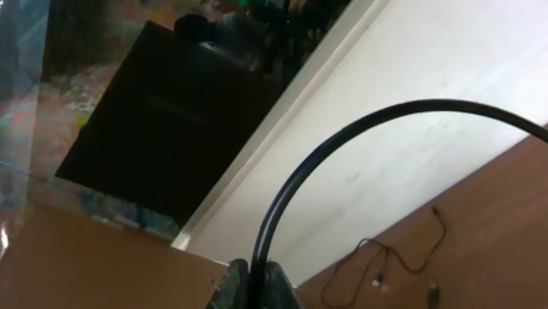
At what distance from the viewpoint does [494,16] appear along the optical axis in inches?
21.79

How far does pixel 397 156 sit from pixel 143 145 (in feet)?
2.894

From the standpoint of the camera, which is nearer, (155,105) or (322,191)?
(322,191)

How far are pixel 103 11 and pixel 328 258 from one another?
2.294 meters

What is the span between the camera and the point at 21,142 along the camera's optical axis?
2710mm

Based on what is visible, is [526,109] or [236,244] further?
[236,244]

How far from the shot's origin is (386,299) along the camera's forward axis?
86.0 cm

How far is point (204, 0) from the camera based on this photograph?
2.443 m

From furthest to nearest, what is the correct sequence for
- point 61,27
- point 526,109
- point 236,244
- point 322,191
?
point 61,27 → point 236,244 → point 322,191 → point 526,109

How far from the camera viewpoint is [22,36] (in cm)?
238.6

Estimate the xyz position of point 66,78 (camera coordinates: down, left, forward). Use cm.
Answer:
(-53.9, 147.8, 273.5)

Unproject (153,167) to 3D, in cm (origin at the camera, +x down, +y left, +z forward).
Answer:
(4.5, 41.0, 133.2)

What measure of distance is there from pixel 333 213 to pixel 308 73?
378 millimetres

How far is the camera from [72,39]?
263.9 centimetres

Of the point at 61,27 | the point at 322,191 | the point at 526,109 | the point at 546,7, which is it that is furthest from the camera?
the point at 61,27

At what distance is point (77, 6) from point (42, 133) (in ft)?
3.107

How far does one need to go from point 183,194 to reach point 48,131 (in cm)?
198.3

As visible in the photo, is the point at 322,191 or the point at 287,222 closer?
the point at 322,191

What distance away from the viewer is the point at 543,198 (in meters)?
0.633

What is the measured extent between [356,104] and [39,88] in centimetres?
275.0

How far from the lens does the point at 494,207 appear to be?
70.9 cm

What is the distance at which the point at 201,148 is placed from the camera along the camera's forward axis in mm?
1376

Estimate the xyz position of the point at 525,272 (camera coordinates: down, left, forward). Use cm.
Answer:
(17.8, -37.9, 61.5)
